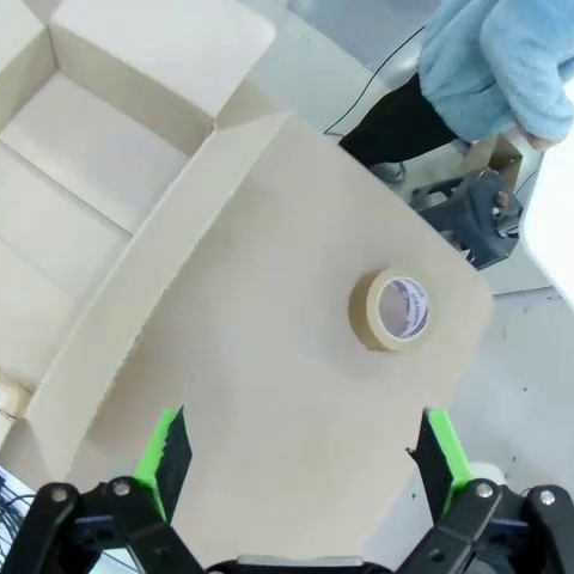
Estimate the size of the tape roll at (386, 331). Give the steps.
Physical size ≈ 10.3 cm
Edges: (391, 268), (391, 350)
Size in the image = 350 − 268 = 82 px
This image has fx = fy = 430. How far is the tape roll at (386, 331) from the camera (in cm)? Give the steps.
Distance = focal length × physical size ÷ size in the image = 430 × 10.3 ÷ 82 = 54.0 cm
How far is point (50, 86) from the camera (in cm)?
45.9
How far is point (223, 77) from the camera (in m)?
0.396
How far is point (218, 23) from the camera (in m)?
0.379
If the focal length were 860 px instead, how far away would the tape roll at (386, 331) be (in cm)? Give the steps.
Distance = focal length × physical size ÷ size in the image = 860 × 10.3 ÷ 82 = 108.0 cm
